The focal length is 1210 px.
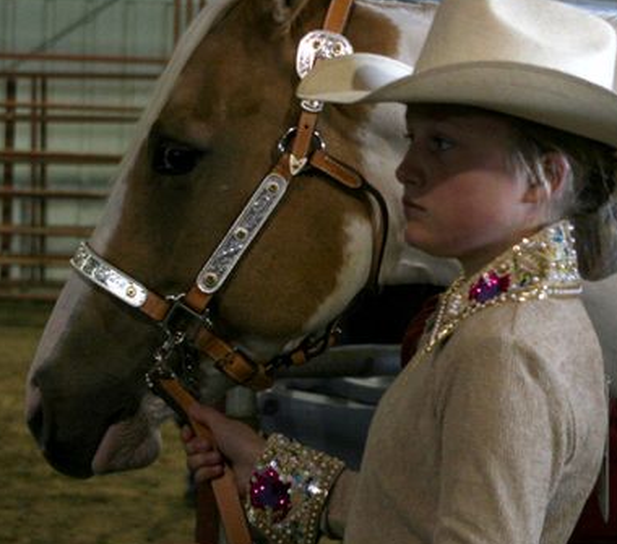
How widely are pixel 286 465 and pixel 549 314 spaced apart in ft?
1.51

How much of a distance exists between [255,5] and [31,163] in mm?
10489

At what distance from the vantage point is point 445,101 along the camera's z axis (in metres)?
1.13

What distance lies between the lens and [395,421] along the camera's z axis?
116cm

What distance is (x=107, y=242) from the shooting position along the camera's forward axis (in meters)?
1.67

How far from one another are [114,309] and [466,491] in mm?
777

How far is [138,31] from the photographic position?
1239cm

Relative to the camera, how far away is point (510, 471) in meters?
1.01

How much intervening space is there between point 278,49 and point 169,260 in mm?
325

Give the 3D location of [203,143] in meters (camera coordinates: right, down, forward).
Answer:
(-0.14, -0.17, 1.64)

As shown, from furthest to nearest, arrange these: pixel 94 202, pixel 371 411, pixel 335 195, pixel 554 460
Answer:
pixel 94 202
pixel 371 411
pixel 335 195
pixel 554 460

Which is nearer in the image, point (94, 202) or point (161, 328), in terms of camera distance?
point (161, 328)

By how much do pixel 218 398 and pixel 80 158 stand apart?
33.3 ft

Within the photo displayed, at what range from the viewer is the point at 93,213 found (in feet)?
39.6

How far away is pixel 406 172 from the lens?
45.2 inches

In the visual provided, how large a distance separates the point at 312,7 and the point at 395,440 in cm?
76

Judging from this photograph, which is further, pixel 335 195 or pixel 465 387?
pixel 335 195

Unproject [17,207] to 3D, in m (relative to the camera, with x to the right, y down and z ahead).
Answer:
(-2.94, -0.66, 12.22)

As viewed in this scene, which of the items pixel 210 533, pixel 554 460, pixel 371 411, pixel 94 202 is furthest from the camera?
pixel 94 202

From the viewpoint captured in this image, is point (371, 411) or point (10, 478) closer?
point (371, 411)

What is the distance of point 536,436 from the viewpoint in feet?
3.36

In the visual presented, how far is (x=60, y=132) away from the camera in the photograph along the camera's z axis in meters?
12.2

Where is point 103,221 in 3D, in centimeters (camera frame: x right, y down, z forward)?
(-29, -7, 170)
